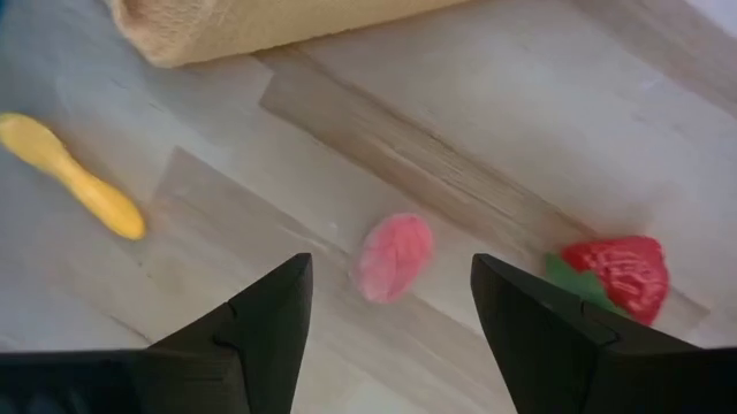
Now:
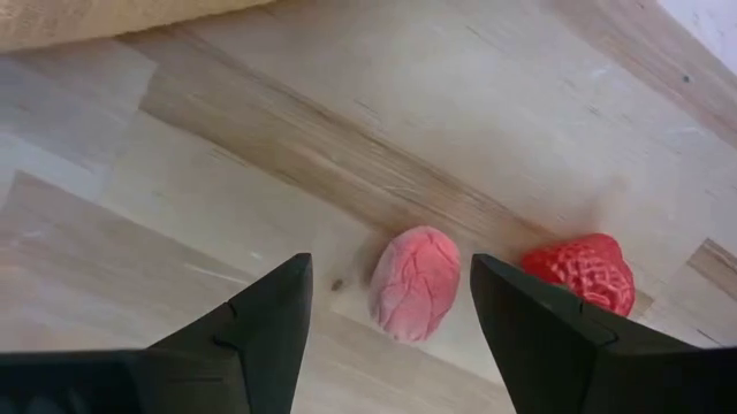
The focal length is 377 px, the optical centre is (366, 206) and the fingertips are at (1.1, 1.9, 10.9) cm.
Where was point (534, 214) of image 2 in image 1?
[575, 211]
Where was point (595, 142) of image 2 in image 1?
[641, 148]
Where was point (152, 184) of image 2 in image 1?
[261, 161]
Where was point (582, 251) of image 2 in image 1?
[614, 245]
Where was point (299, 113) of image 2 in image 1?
[374, 112]
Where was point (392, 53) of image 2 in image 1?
[454, 65]
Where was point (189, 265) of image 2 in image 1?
[282, 226]
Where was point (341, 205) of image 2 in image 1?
[402, 188]
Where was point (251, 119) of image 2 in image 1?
[338, 115]
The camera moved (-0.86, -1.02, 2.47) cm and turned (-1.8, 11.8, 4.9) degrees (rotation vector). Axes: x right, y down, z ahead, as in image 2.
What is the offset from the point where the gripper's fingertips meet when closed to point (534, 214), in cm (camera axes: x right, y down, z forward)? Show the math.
Same point in image 1: (575, 211)
Lens distortion: small
Without the rotation = (575, 211) rotated by (1.8, -11.8, -4.9) degrees = (482, 186)
Shift in x = 482 − 534 = -52 px
Pixels from centre = 482 − 366 = 116 px
Depth = (focal length × move right − pixels from centre × move ahead) ÷ shift = (377 × (-0.86) − 116 × 2.47) ÷ (-52) = (-324.22 − 286.52) ÷ (-52) = -610.74 ÷ (-52) = 11.7 cm
Right of the camera = (x − centre x) × depth ÷ focal length = (534 − 366) × 11.7 ÷ 377 = 5.2 cm
Down from the camera = (y − centre y) × depth ÷ focal length = (214 − 206) × 11.7 ÷ 377 = 0.2 cm
Offset = (right, down, depth) − fingertips = (5.2, 0.2, 11.7) − (1.1, 1.9, 10.9) = (4.1, -1.7, 0.8) cm
Between the fingers? maybe
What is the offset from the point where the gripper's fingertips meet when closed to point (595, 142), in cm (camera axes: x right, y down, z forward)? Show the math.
Same point in image 1: (641, 148)
Lens distortion: small
Without the rotation = (641, 148) rotated by (1.8, -11.8, -4.9) degrees = (532, 125)
Shift in x = 532 − 595 = -63 px
Pixels from centre = 532 − 366 = 166 px
Depth = (focal length × move right − pixels from centre × move ahead) ÷ shift = (377 × (-0.86) − 166 × 2.47) ÷ (-63) = (-324.22 − 410.02) ÷ (-63) = -734.24 ÷ (-63) = 11.7 cm
Right of the camera = (x − centre x) × depth ÷ focal length = (595 − 366) × 11.7 ÷ 377 = 7.1 cm
Down from the camera = (y − centre y) × depth ÷ focal length = (142 − 206) × 11.7 ÷ 377 = -2.0 cm
Offset = (right, down, depth) − fingertips = (7.1, -2.0, 11.7) − (1.1, 1.9, 10.9) = (6.0, -3.9, 0.8) cm
Between the fingers? no
